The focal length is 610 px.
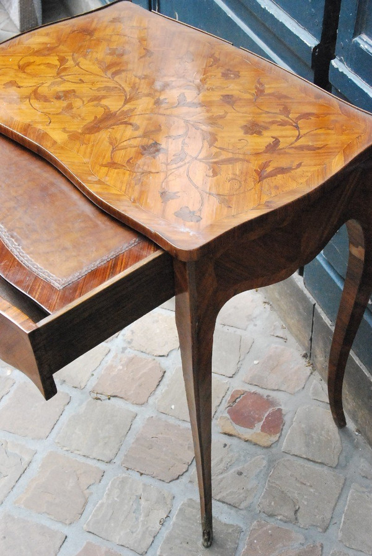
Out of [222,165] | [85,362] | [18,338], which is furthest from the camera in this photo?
[85,362]

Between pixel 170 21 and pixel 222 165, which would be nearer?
pixel 222 165

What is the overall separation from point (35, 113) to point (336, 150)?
0.59 metres

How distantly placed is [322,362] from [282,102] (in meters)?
0.86

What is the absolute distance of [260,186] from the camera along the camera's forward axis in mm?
1002

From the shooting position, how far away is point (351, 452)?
160 cm

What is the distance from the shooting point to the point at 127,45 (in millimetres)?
1432

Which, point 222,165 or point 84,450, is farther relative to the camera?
point 84,450

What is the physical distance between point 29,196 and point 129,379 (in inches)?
34.5

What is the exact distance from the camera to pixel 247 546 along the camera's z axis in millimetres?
1424

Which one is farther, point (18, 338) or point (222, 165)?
point (222, 165)

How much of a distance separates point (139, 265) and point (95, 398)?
957 mm

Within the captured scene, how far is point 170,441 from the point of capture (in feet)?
5.43

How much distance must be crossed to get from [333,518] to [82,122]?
1076 mm

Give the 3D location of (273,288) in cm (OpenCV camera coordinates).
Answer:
(28, 3, 197)

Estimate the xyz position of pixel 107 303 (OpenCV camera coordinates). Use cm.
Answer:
(-12, 4, 91)

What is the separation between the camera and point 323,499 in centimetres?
151

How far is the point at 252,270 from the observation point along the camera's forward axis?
1056 millimetres

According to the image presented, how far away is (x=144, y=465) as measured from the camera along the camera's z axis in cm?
160

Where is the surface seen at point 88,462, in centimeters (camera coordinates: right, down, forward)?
(-26, 49, 162)

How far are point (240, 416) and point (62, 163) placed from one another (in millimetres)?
942

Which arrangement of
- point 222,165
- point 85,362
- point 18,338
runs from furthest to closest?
point 85,362
point 222,165
point 18,338

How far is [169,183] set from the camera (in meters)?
1.02
